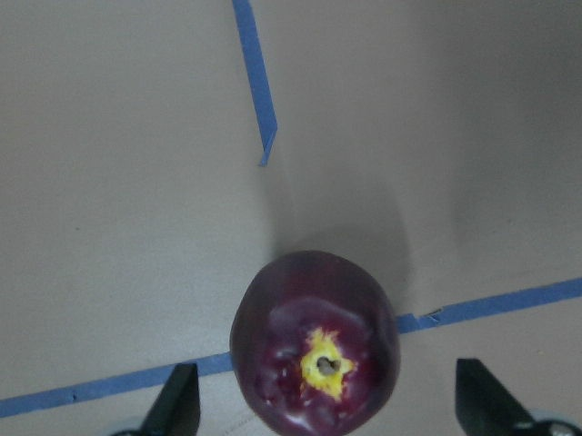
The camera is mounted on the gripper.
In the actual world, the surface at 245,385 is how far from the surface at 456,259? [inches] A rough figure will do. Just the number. 5
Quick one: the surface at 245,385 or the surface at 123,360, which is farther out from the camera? surface at 123,360
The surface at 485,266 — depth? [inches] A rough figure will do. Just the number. 9
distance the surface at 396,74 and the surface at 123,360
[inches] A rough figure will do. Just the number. 8
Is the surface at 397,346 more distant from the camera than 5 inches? yes
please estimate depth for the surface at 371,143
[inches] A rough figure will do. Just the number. 9
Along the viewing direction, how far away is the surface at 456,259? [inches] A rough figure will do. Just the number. 9
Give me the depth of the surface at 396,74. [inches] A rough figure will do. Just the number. 9
